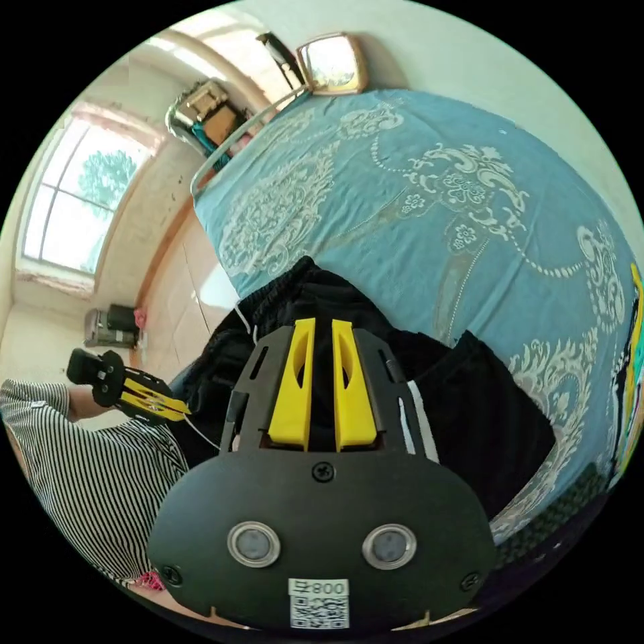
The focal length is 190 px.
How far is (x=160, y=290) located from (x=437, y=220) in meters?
2.74

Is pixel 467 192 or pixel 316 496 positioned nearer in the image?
pixel 316 496

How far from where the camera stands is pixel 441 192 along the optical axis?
236mm

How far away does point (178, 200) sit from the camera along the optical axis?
5.543 feet

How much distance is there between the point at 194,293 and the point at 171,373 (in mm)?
811

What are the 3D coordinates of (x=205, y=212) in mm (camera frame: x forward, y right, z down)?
(545, -450, -434)

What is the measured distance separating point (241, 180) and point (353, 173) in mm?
424

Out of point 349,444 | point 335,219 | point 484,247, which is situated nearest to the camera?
point 349,444

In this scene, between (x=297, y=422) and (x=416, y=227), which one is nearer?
(x=297, y=422)

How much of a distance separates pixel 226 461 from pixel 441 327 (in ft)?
0.84

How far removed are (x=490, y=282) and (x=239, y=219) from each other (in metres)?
0.58

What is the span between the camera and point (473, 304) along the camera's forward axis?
205 mm

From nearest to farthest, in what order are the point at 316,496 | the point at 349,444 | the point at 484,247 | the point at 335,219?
1. the point at 316,496
2. the point at 349,444
3. the point at 484,247
4. the point at 335,219

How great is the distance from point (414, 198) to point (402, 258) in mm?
126

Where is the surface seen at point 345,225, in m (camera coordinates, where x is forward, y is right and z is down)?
(0.304, 0.035, -0.182)

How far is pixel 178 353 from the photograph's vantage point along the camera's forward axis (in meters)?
1.39

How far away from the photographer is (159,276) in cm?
189.3

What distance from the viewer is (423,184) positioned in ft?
0.82

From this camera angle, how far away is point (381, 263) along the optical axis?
26.8 centimetres

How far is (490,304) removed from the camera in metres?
0.19

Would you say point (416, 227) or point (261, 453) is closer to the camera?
point (261, 453)

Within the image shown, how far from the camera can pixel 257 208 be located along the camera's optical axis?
416 millimetres

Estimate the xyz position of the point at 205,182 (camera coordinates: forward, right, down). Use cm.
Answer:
(60.4, -55.0, -66.9)
